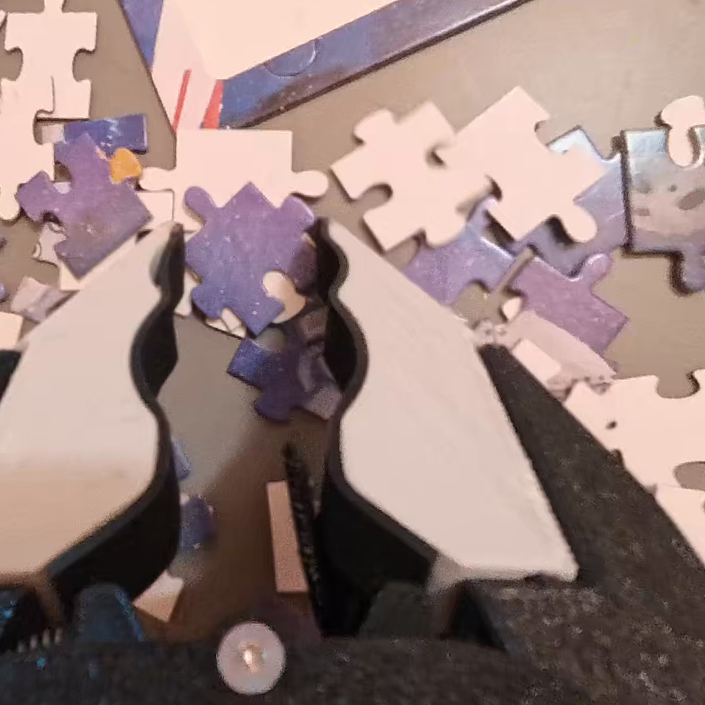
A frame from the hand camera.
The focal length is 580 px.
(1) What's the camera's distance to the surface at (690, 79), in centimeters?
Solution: roughly 15.6 centimeters
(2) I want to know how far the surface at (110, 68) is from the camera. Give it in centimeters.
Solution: roughly 14.9 centimeters
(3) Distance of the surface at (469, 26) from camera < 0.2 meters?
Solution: yes
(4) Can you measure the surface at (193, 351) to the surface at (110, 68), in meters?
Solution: roughly 0.085 meters
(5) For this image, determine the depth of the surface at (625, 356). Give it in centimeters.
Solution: roughly 15.8 centimeters
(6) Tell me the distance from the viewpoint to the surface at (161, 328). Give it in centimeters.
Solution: roughly 9.8 centimeters
